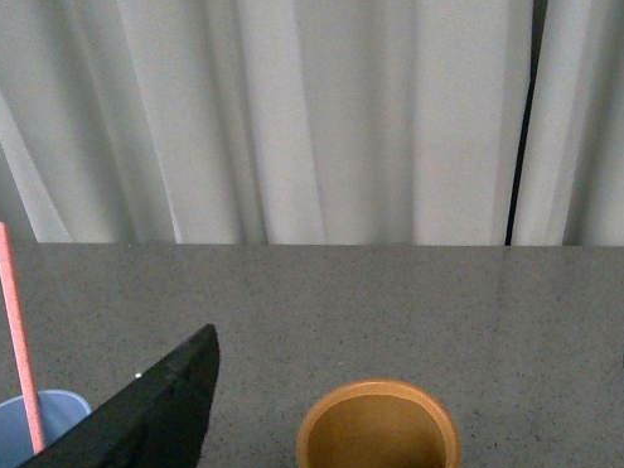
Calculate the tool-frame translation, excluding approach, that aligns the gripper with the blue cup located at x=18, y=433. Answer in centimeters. 22.7 centimeters left, then 19.5 centimeters down
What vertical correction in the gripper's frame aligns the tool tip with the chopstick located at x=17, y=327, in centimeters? 13.1 centimeters down
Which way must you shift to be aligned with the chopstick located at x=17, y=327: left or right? left
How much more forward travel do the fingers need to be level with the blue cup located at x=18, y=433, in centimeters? 12.6 centimeters
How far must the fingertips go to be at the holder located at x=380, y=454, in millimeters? 238 millimeters
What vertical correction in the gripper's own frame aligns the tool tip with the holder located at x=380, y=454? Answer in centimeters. 20.6 centimeters down
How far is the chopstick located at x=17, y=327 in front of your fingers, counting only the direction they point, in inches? 6.0 inches
